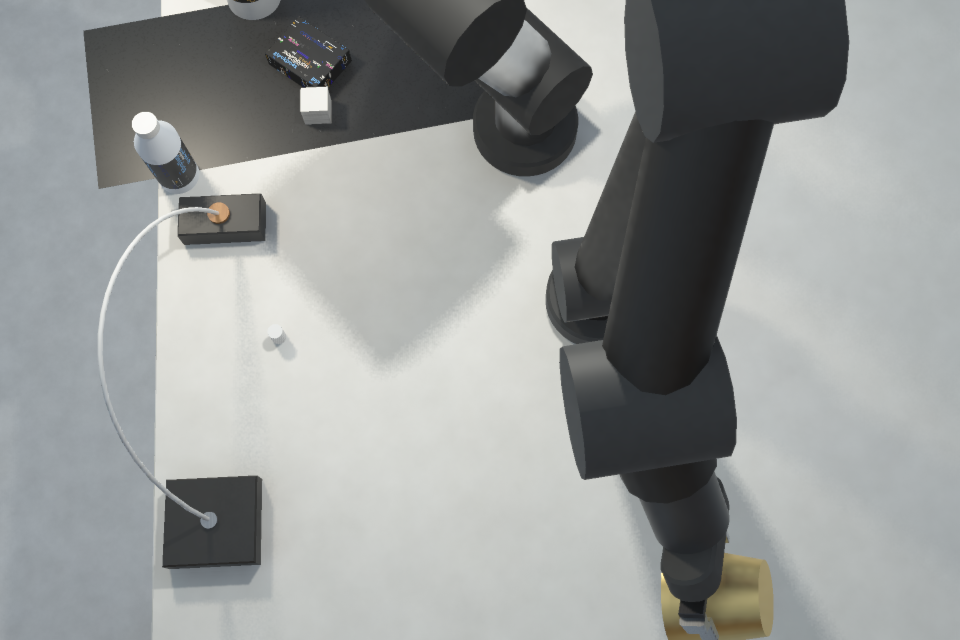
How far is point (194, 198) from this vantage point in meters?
1.349

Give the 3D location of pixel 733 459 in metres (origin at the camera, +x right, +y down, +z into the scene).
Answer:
(0.307, 0.169, 1.270)

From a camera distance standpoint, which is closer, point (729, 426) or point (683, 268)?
point (683, 268)

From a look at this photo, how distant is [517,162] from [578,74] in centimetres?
16.9

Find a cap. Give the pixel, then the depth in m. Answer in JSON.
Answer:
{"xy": [276, 334], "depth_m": 1.300}

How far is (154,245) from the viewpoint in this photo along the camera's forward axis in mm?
2284

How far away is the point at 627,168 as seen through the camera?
31.69 inches

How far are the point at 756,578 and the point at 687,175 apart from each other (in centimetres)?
39.3

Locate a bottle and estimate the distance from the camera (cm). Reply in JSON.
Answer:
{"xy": [164, 153], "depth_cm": 129.0}

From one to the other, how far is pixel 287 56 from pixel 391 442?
0.545 meters

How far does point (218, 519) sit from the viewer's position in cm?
122.6

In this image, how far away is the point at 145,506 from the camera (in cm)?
211.2

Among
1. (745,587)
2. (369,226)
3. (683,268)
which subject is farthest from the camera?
(369,226)

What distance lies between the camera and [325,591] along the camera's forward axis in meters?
1.230

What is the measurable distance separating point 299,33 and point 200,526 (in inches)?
26.29

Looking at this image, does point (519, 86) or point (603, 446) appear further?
point (519, 86)

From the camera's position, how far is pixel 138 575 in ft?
6.794

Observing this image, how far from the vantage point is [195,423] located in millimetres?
1294

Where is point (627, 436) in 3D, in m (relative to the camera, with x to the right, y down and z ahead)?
(0.099, 0.078, 0.705)
